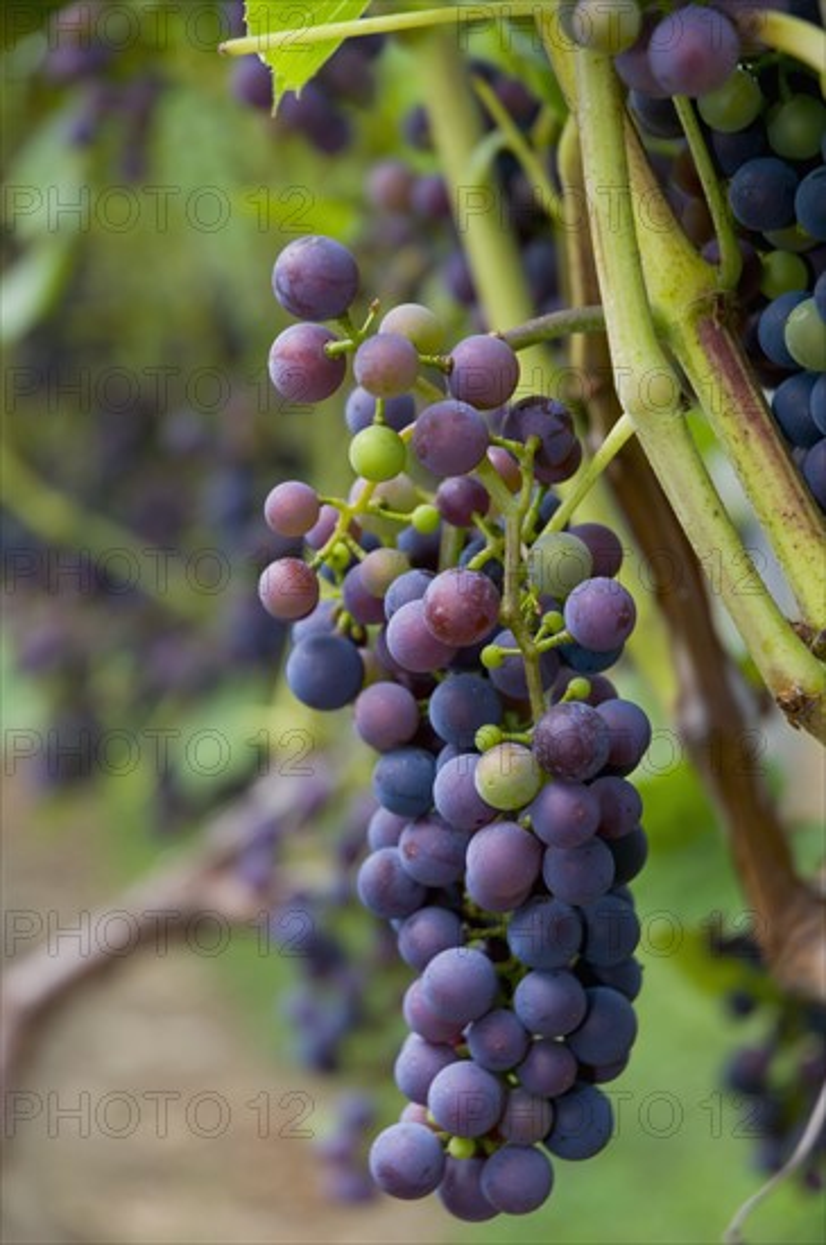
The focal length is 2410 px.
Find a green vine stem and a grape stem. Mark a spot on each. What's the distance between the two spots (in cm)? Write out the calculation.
Green vine stem: pixel (664, 404), depth ≈ 39.9 cm
Grape stem: pixel (711, 195), depth ≈ 41.9 cm
Offset across the image ≈ 3.9 cm
Depth offset = 41.9 - 39.9 = 2.0 cm
Total distance = √(offset across the image² + depth offset²) = √(3.9² + 2.0²) = 4.4 cm
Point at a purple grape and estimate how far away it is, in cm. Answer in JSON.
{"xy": [501, 865], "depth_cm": 41.4}
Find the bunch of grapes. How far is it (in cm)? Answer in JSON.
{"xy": [471, 734], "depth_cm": 42.4}
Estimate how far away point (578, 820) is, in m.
0.409
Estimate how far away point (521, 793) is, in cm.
41.1
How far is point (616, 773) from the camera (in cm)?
42.8
